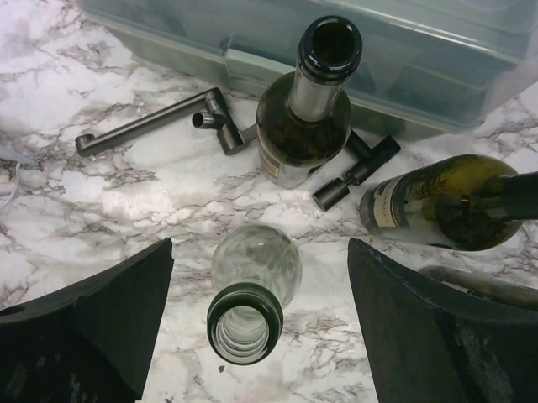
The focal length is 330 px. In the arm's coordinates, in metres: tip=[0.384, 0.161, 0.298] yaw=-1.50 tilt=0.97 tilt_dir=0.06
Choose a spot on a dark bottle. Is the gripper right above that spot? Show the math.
Dark bottle: pixel (466, 201)
Where the gripper would land: (266, 240)
Error right in the image ≈ 0.141 m
Error up in the image ≈ 0.025 m
Image right, in the arm's axes = (cos(yaw), sin(yaw)) = (cos(-1.50), sin(-1.50)) = (0.071, -0.997)
Image up, in the arm's axes = (-sin(yaw), cos(yaw)) = (0.997, 0.071)
Move = error right × image right + error up × image up = 0.141 × (0.071, -0.997) + 0.025 × (0.997, 0.071) = (0.035, -0.139) m
Goal = tip + move = (0.384, 0.161) + (0.035, -0.139) = (0.419, 0.022) m
Distance to move = √(0.035² + (-0.139)²) = 0.143 m
Lined up (within 0.02 m)? 0.143 ≥ 0.02, so no
